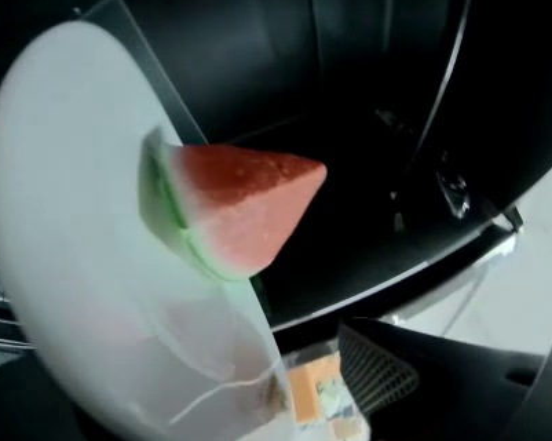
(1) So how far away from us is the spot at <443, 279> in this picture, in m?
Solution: 0.208
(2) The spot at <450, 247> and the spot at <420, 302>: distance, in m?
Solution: 0.076
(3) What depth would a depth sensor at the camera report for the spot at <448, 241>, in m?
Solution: 0.209
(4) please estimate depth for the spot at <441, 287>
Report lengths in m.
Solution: 0.208
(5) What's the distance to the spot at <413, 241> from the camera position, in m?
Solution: 0.219
